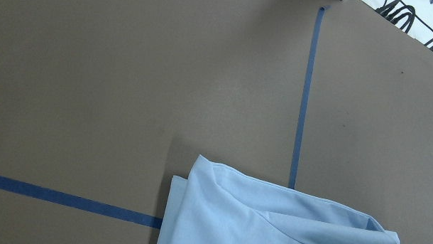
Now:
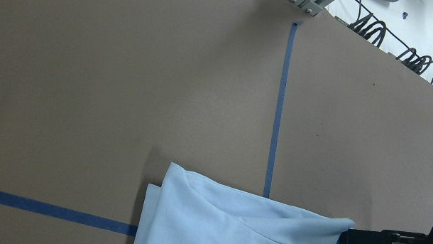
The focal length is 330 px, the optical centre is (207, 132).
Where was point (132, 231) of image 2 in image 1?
[156, 224]
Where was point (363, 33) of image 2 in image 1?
[390, 18]
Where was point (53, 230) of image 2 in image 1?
[77, 222]
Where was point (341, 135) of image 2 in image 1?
[369, 126]
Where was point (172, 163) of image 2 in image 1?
[200, 156]
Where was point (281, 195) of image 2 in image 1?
[307, 188]
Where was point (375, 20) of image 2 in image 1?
[403, 5]
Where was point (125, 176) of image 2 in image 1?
[149, 167]
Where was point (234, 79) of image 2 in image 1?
[259, 66]
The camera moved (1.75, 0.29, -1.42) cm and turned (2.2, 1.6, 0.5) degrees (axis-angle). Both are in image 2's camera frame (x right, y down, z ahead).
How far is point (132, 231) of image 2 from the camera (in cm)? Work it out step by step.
Match in image 1: (156, 224)
Lens distortion: small
Corrected for the turn = (156, 224) rotated by (-2.2, -1.6, -0.5) degrees = (147, 239)
Disparity in x = 147 − 132 = 15 px
Pixels from centre = 147 − 207 = -60 px
Depth = (focal length × move right − pixels from centre × move ahead) / disparity = (330 × 1.75 − (-60) × (-1.42)) / 15 = (577.5 − 85.2) / 15 = 492.3 / 15 = 32.8 cm
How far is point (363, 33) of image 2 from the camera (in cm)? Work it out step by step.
Match in image 1: (390, 18)
Lens distortion: small
Corrected for the turn = (390, 18) rotated by (-2.2, -1.6, -0.5) degrees = (375, 32)
Disparity in x = 375 − 363 = 12 px
Pixels from centre = 375 − 207 = 168 px
Depth = (focal length × move right − pixels from centre × move ahead) / disparity = (330 × 1.75 − 168 × (-1.42)) / 12 = (577.5 − (-238.56)) / 12 = 816.06 / 12 = 68.0 cm
